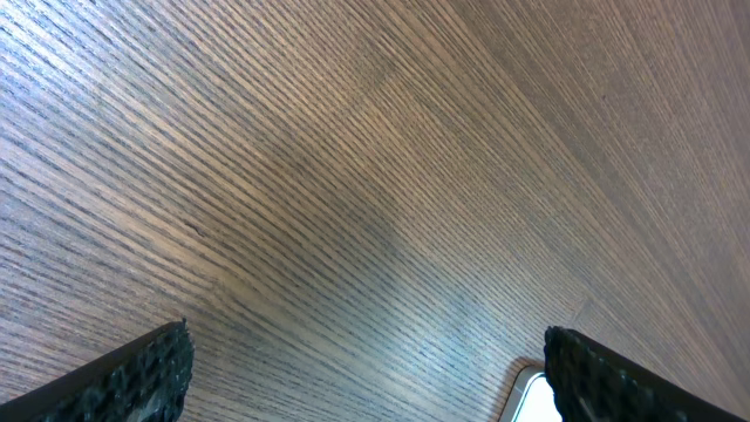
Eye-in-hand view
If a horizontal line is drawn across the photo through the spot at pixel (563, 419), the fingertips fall above it.
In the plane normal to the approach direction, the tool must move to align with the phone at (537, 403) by 8.2 cm to the right and 9.8 cm down.
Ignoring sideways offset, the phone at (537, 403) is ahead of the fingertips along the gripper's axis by 5.8 cm.
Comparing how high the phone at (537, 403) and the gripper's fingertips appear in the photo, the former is lower.
